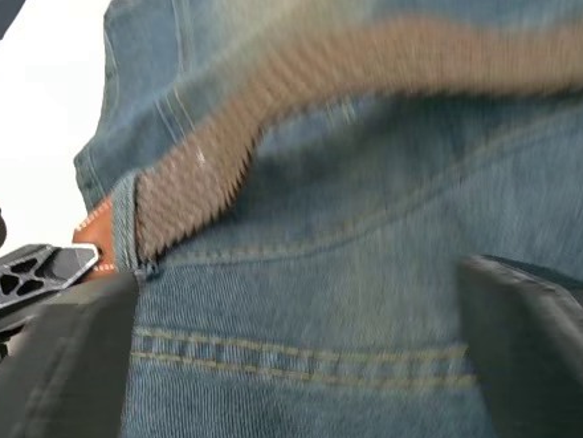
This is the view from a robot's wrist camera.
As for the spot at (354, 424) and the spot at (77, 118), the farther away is the spot at (77, 118).
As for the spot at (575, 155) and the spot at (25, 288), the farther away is the spot at (25, 288).
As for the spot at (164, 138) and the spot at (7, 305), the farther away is the spot at (164, 138).
